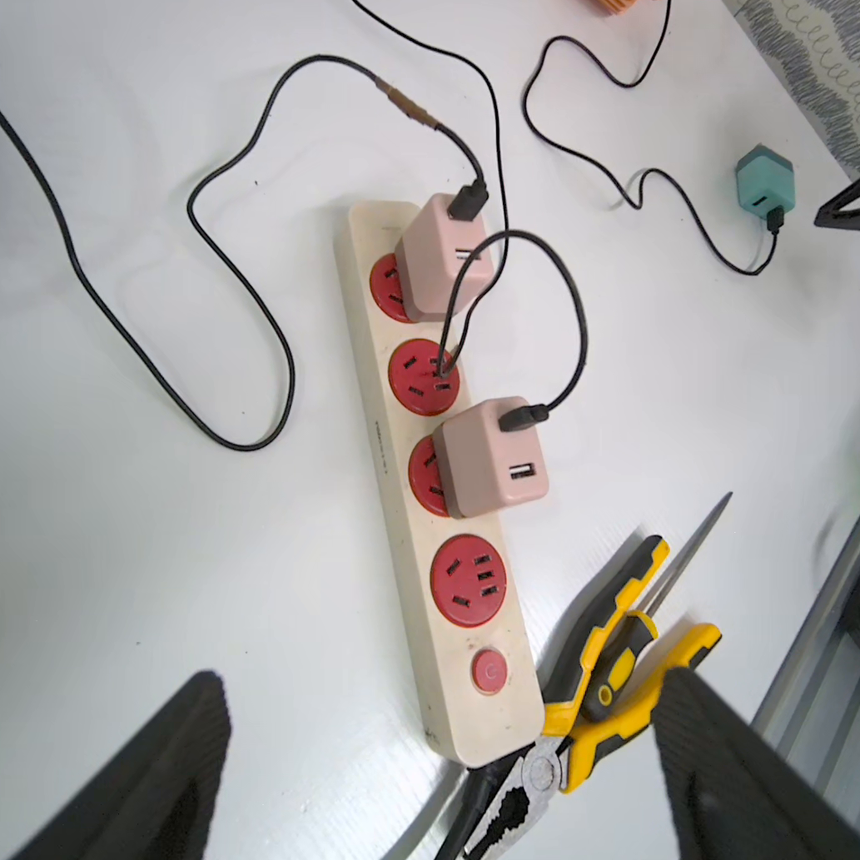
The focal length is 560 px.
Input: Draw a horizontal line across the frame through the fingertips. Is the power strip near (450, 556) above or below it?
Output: Above.
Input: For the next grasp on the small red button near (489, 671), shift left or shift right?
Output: Right.
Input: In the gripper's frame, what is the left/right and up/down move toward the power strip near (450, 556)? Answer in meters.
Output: Right: 0.003 meters, down: 0.083 meters.
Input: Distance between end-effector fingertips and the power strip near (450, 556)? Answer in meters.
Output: Roughly 0.147 meters.
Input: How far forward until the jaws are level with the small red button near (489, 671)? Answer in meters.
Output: Roughly 0.095 meters.
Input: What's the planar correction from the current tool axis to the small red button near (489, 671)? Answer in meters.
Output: Right: 0.019 meters, down: 0.117 meters.
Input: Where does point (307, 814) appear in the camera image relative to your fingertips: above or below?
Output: Below.
